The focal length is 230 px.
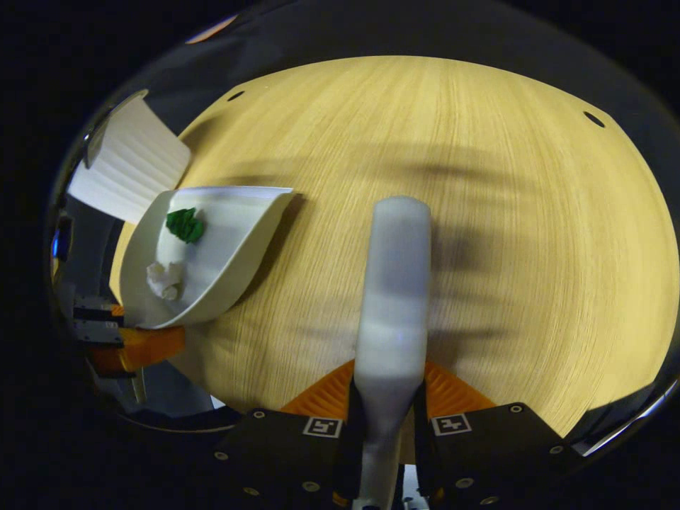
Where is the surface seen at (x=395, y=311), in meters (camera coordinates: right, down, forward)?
(0.026, 0.031, 0.103)

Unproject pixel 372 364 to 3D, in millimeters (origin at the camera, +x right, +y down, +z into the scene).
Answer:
(14, 60, 97)

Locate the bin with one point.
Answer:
(129, 166)

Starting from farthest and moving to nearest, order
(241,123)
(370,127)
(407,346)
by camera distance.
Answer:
(241,123) → (370,127) → (407,346)

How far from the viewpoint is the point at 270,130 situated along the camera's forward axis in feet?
0.839

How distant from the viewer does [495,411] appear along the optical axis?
0.173ft

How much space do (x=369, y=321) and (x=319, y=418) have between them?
59mm

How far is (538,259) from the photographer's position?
0.128m

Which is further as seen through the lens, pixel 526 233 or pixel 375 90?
pixel 375 90

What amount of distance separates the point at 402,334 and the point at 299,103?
1.170 feet

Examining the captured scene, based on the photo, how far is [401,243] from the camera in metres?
0.113

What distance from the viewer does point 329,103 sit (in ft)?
0.799

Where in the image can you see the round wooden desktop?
(526, 234)

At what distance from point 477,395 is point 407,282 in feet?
0.249

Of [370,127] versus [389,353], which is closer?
[389,353]

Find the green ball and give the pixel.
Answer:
[185, 224]

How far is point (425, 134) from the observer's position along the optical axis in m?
0.188

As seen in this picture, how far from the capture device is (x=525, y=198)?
5.62 inches

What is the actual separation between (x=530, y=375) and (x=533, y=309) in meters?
0.063

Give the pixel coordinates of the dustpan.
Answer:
[229,262]

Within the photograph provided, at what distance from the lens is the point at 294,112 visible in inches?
10.10
